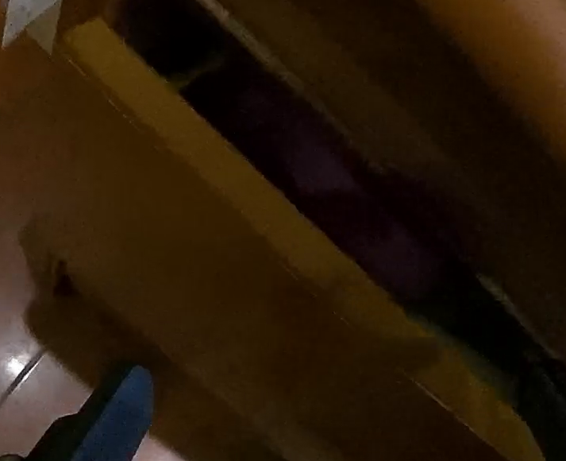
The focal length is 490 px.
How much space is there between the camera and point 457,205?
13.9cm

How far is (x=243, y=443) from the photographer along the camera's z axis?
0.479 meters

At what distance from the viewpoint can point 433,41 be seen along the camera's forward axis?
0.104 meters

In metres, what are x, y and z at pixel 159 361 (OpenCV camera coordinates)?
(-0.125, 0.130, 0.469)

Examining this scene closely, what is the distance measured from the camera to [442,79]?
0.110m

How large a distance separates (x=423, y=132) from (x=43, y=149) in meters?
0.473

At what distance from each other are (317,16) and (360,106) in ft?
0.096

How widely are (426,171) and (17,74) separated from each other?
21.00 inches

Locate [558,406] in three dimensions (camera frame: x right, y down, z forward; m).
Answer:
(0.056, 0.037, 0.084)

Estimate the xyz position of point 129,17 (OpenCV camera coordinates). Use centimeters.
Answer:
(-5.7, -7.6, 15.9)

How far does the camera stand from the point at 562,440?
8.1 centimetres

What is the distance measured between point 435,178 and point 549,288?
51mm

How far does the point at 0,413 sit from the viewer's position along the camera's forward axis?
0.380 m

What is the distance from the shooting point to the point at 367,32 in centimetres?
11.4

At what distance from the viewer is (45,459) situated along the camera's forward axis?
74mm

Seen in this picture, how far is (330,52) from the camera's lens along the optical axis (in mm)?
126
